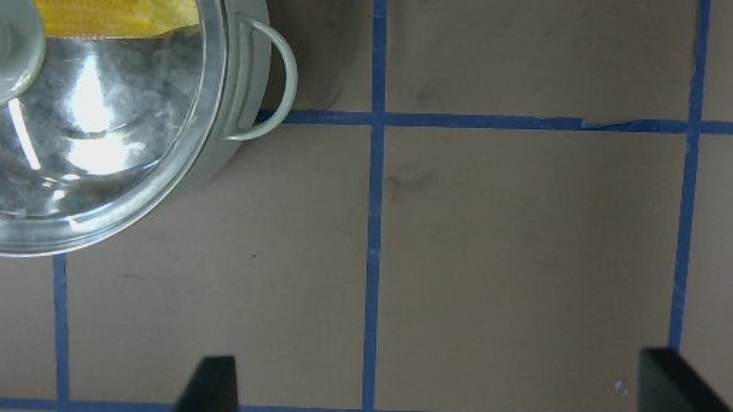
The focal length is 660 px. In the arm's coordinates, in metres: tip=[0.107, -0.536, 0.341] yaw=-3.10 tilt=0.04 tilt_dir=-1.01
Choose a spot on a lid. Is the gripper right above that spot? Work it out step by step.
Lid: pixel (75, 22)
Going straight down, the gripper lands at: (410, 171)
Gap right in the image ~ -0.203 m
Gap up in the image ~ 0.108 m
Image right, in the arm's axes = (cos(yaw), sin(yaw)) = (cos(-3.10), sin(-3.10)) = (-0.999, -0.042)
Image up, in the arm's axes = (-sin(yaw), cos(yaw)) = (0.042, -0.999)
Move = gap right * image right + gap up * image up = -0.203 * (-0.999, -0.042) + 0.108 * (0.042, -0.999) = (0.207, -0.099) m
Target = tip + move = (0.107, -0.536) + (0.207, -0.099) = (0.314, -0.635) m
Length of the move = sqrt(0.207**2 + (-0.099)**2) = 0.229 m
Lined up (within 0.02 m)? 0.229 >= 0.02, so no
